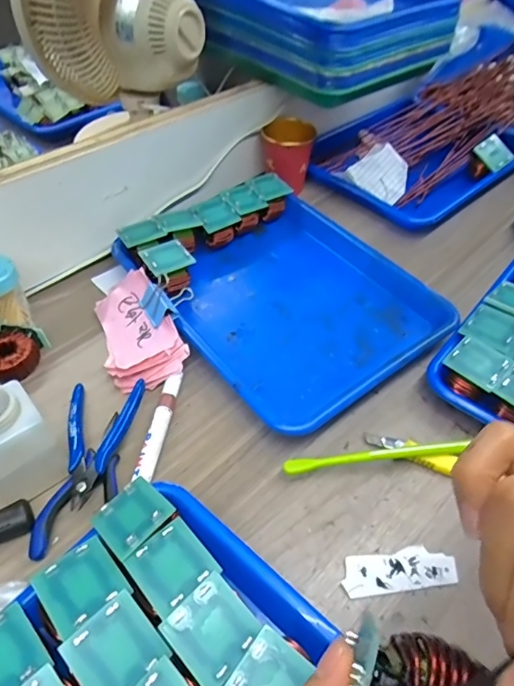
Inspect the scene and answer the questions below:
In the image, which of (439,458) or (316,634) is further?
(439,458)

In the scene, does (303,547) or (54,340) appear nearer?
(303,547)

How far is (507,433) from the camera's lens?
5.55 inches

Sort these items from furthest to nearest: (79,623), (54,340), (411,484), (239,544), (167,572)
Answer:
(54,340) → (411,484) → (239,544) → (167,572) → (79,623)

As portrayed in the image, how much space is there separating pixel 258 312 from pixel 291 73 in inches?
12.33

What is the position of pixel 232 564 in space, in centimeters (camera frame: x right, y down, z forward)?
(-1.7, 15.0, 32.2)

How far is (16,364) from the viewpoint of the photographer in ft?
1.436

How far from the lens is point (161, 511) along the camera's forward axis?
0.313 metres

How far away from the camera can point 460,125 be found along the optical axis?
0.740m

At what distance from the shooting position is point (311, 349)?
496 millimetres

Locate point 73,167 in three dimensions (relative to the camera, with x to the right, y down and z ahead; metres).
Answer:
(-0.188, -0.180, 0.488)

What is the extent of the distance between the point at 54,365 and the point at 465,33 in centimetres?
94.2

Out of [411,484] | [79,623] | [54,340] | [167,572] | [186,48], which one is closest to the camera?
[79,623]

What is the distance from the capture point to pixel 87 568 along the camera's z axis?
0.988 ft

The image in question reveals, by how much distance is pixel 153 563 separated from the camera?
0.303 meters

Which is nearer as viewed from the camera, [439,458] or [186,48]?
[439,458]

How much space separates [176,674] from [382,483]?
8.27 inches

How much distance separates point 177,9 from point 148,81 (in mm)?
86

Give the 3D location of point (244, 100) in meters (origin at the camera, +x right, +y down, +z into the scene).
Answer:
(-0.016, -0.323, 0.635)

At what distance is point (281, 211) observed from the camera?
2.073 ft

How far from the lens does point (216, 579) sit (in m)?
0.294

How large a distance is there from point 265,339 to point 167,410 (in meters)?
0.130

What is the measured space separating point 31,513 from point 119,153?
37.0 cm
